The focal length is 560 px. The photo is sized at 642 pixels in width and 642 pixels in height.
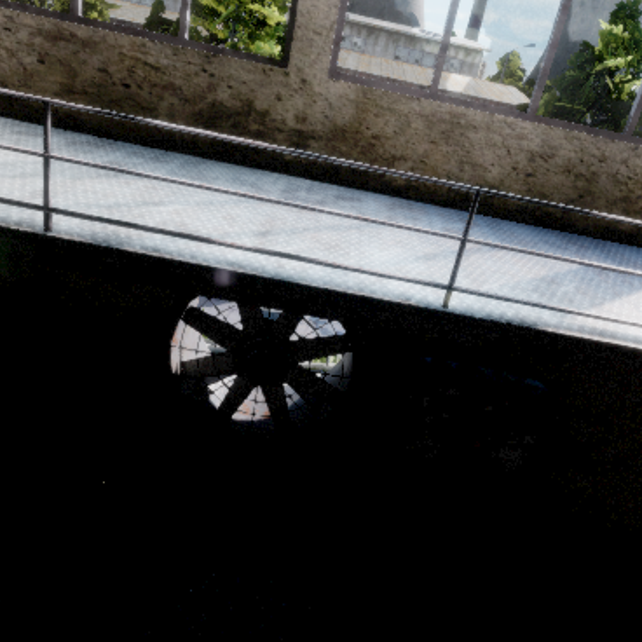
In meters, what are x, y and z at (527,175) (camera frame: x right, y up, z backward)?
(1.93, 1.37, -5.02)

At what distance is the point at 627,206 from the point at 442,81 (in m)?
23.7

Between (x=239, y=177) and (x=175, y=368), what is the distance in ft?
7.94

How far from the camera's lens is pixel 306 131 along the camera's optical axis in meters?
5.00

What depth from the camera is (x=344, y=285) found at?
3.04 metres

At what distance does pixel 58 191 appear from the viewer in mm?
3592

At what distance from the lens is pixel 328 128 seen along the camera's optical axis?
4971 millimetres

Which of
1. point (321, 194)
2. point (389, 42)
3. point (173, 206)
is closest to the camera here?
point (173, 206)

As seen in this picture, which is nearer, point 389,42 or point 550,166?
point 550,166

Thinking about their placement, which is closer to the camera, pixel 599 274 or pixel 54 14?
pixel 599 274

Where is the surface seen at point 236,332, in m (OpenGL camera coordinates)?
(-0.86, -0.10, -5.88)

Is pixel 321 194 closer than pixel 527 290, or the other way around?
pixel 527 290

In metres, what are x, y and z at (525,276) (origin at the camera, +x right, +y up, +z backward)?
(1.42, 0.32, -3.76)

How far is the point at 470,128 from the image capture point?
16.0 feet

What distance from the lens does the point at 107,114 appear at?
2673 millimetres

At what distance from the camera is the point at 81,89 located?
499cm

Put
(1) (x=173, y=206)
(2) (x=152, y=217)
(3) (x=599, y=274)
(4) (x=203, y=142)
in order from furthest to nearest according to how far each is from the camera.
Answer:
(4) (x=203, y=142)
(3) (x=599, y=274)
(1) (x=173, y=206)
(2) (x=152, y=217)

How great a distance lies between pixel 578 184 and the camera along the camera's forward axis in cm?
502

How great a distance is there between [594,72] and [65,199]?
20.9 metres

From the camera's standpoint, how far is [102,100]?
16.5 feet

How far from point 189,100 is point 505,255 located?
10.1 feet

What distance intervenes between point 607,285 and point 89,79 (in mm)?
4645

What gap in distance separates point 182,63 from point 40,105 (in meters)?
1.36
